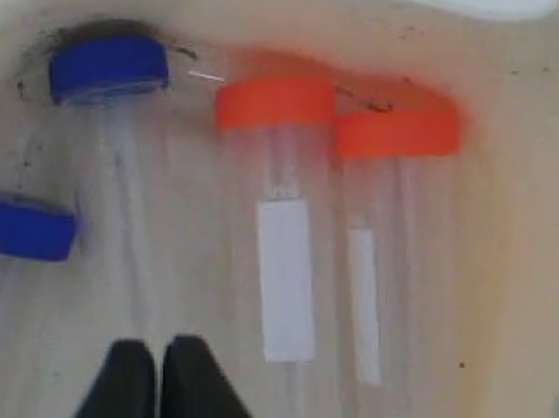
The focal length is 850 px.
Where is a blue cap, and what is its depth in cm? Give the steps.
Position in the image: (108, 66)
Edge pixels: (50, 76), (165, 59)
Size in pixels = sqrt((165 - 50)**2 + (76 - 59)**2) = 116 px
Actual size ~ 3.2 cm
Depth = focal length * actual size / size in pixels = 850 * 3.2 / 116 = 23.4 cm
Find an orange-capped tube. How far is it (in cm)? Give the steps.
Position in the image: (276, 103)
Edge pixels: (215, 104), (335, 97)
Size in pixels = sqrt((335 - 215)**2 + (104 - 97)**2) = 120 px
Actual size ~ 3.4 cm
Depth = focal length * actual size / size in pixels = 850 * 3.4 / 120 = 24.1 cm
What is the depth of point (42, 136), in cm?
25.8
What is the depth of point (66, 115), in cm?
25.8
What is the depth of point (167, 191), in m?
0.258
